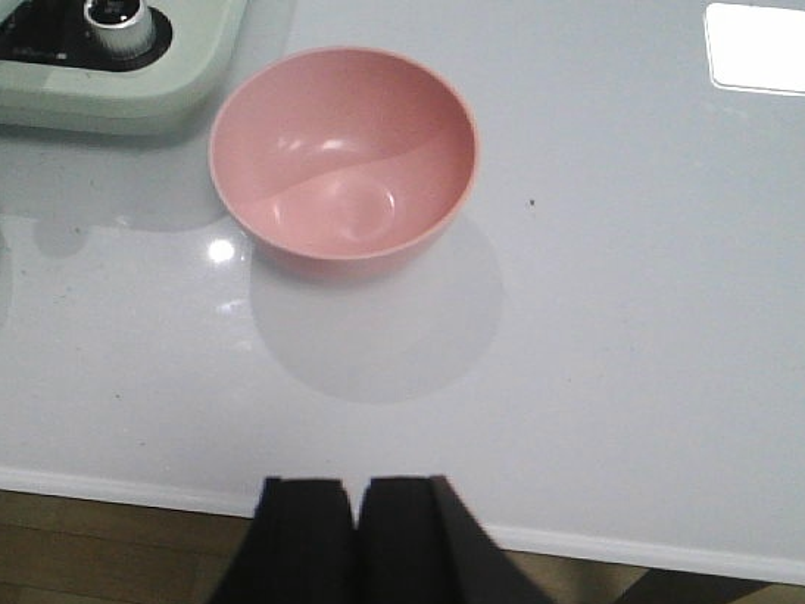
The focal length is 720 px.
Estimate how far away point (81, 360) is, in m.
0.373
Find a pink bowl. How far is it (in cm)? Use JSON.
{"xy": [345, 148], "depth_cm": 40.4}
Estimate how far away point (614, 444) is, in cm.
35.0
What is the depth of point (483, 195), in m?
0.417
